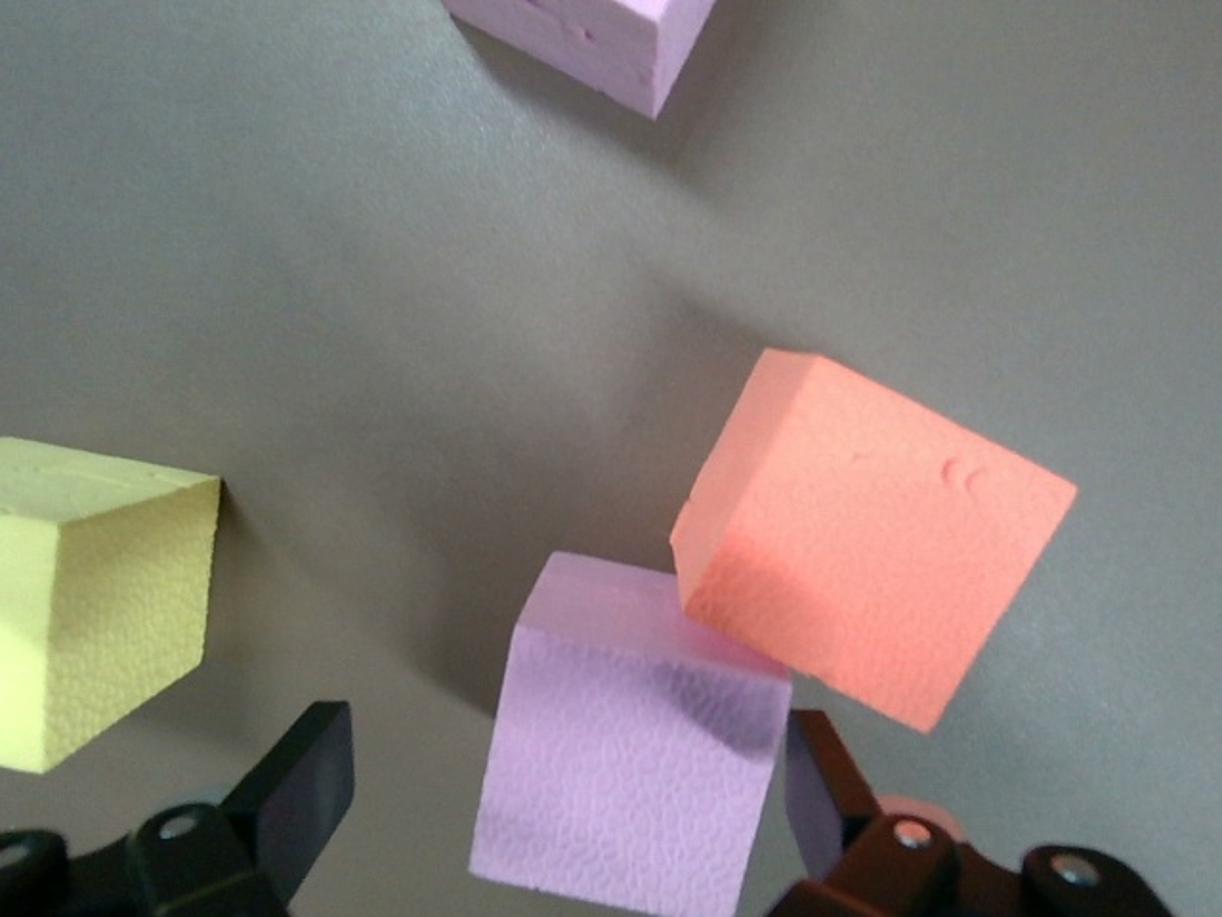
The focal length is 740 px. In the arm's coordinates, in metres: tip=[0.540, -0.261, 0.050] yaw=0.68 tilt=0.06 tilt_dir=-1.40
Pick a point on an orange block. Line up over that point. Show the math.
Orange block: pixel (860, 535)
Going straight down, the gripper lands at: (570, 746)
Gap right in the image ~ 0.059 m
Gap up in the image ~ 0.050 m
Image right, in the arm's axes = (cos(yaw), sin(yaw)) = (cos(0.68), sin(0.68)) = (0.778, 0.629)
Image up, in the arm's axes = (-sin(yaw), cos(yaw)) = (-0.629, 0.778)
Move = gap right * image right + gap up * image up = 0.059 * (0.778, 0.629) + 0.050 * (-0.629, 0.778) = (0.014, 0.076) m
Target = tip + move = (0.540, -0.261) + (0.014, 0.076) = (0.554, -0.185) m
Distance to move = sqrt(0.014**2 + 0.076**2) = 0.077 m
Lined up before the move (within 0.02 m)? 0.077 >= 0.02, so no
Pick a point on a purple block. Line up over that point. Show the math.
Purple block: pixel (638, 734)
Going straight down, the gripper lands at: (570, 746)
Gap right in the image ~ 0.015 m
Gap up in the image ~ 0.007 m
Image right, in the arm's axes = (cos(yaw), sin(yaw)) = (cos(0.68), sin(0.68)) = (0.778, 0.629)
Image up, in the arm's axes = (-sin(yaw), cos(yaw)) = (-0.629, 0.778)
Move = gap right * image right + gap up * image up = 0.015 * (0.778, 0.629) + 0.007 * (-0.629, 0.778) = (0.007, 0.015) m
Target = tip + move = (0.540, -0.261) + (0.007, 0.015) = (0.547, -0.246) m
Distance to move = sqrt(0.007**2 + 0.015**2) = 0.017 m
Lined up before the move (within 0.02 m)? 0.017 < 0.02, so yes
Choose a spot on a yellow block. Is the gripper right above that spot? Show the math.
Yellow block: pixel (107, 535)
Going straight down, the gripper lands at: (570, 746)
Gap right in the image ~ -0.109 m
Gap up in the image ~ 0.046 m
Image right, in the arm's axes = (cos(yaw), sin(yaw)) = (cos(0.68), sin(0.68)) = (0.778, 0.629)
Image up, in the arm's axes = (-sin(yaw), cos(yaw)) = (-0.629, 0.778)
Move = gap right * image right + gap up * image up = -0.109 * (0.778, 0.629) + 0.046 * (-0.629, 0.778) = (-0.114, -0.033) m
Target = tip + move = (0.540, -0.261) + (-0.114, -0.033) = (0.426, -0.294) m
Distance to move = sqrt((-0.114)**2 + (-0.033)**2) = 0.119 m
Lined up (within 0.02 m)? 0.119 >= 0.02, so no
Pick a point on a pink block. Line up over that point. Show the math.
Pink block: pixel (625, 48)
Going straight down, the gripper lands at: (570, 746)
Gap right in the image ~ 0.014 m
Gap up in the image ~ 0.151 m
Image right, in the arm's axes = (cos(yaw), sin(yaw)) = (cos(0.68), sin(0.68)) = (0.778, 0.629)
Image up, in the arm's axes = (-sin(yaw), cos(yaw)) = (-0.629, 0.778)
Move = gap right * image right + gap up * image up = 0.014 * (0.778, 0.629) + 0.151 * (-0.629, 0.778) = (-0.084, 0.126) m
Target = tip + move = (0.540, -0.261) + (-0.084, 0.126) = (0.456, -0.135) m
Distance to move = sqrt((-0.084)**2 + 0.126**2) = 0.151 m
Lined up before the move (within 0.02 m)? 0.151 >= 0.02, so no
